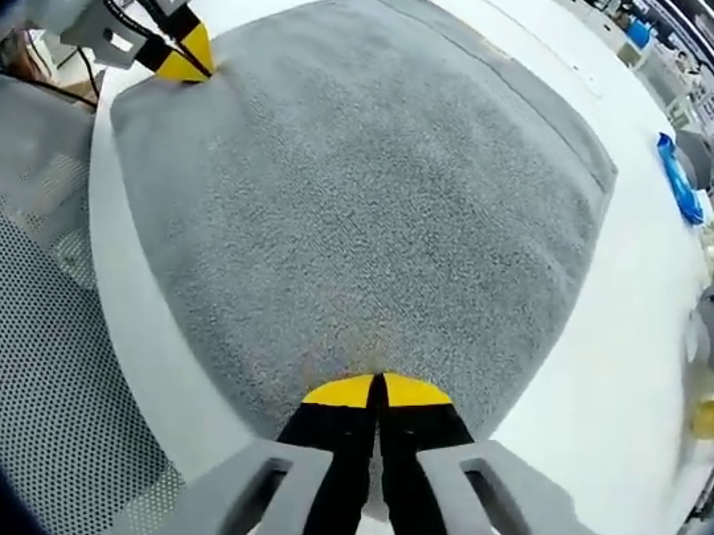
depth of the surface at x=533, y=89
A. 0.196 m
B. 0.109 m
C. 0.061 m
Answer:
A
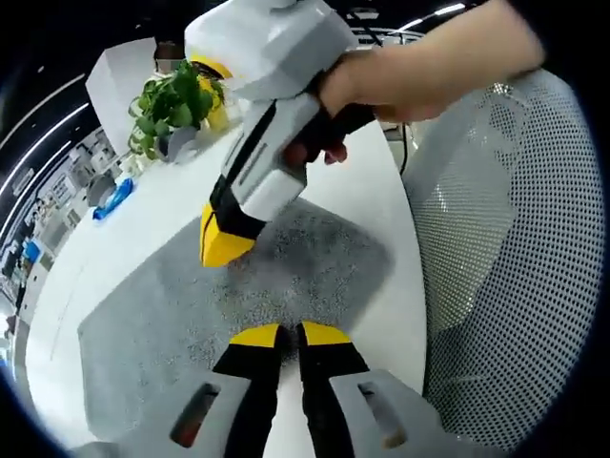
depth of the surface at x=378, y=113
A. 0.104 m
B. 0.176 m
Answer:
A
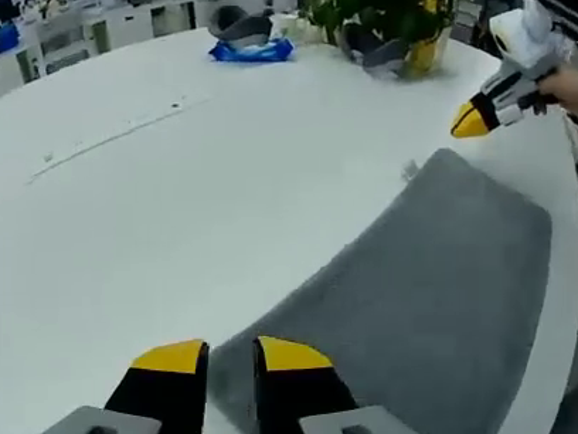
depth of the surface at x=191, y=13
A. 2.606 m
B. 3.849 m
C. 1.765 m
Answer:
A
